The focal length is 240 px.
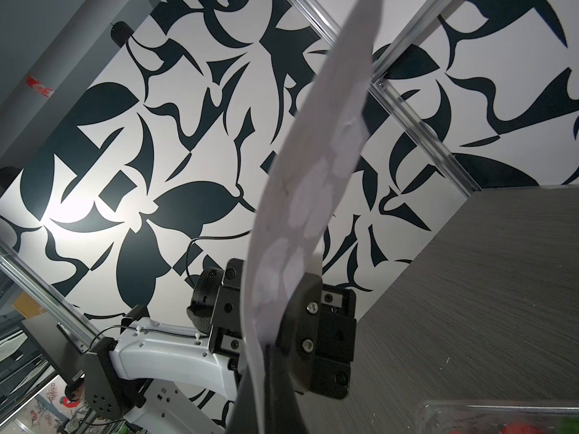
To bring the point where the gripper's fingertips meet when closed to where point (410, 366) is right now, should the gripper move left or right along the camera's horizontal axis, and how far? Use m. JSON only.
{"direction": "right", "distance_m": 0.227}

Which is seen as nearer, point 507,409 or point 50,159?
point 507,409

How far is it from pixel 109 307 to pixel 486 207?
100.2cm

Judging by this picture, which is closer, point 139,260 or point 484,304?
point 484,304

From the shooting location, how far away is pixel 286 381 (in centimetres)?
7.4

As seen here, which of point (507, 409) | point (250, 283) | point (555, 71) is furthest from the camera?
point (555, 71)

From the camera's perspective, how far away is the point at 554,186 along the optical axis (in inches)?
21.40

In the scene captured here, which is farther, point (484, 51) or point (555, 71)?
point (484, 51)

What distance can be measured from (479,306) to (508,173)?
1.099 feet

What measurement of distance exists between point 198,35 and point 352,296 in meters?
0.726

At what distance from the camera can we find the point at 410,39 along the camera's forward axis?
0.502 m

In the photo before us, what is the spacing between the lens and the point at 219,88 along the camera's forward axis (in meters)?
0.639

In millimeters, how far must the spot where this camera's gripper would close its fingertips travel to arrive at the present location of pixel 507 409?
338

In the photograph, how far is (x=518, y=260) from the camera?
463mm

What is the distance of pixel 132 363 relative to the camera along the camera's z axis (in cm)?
28.1

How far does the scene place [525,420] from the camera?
10.59 inches

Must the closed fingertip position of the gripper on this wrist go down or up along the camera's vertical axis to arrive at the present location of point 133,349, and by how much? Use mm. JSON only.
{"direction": "down", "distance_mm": 100}

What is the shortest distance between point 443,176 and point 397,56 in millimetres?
348

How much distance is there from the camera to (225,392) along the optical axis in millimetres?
262

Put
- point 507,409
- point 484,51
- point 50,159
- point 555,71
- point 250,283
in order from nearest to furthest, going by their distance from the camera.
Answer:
1. point 250,283
2. point 507,409
3. point 555,71
4. point 484,51
5. point 50,159

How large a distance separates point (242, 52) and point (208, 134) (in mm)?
223

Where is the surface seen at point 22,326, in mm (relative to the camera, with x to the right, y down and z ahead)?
(-679, 258, 551)

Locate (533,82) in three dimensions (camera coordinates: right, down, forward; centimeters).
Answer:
(40.1, -20.8, 44.4)

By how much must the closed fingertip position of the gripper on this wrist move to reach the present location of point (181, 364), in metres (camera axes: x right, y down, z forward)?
(-0.117, 0.107, 0.174)

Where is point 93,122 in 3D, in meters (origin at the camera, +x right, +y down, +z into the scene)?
(-0.520, -0.235, 0.599)

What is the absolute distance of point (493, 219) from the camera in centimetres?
57.5
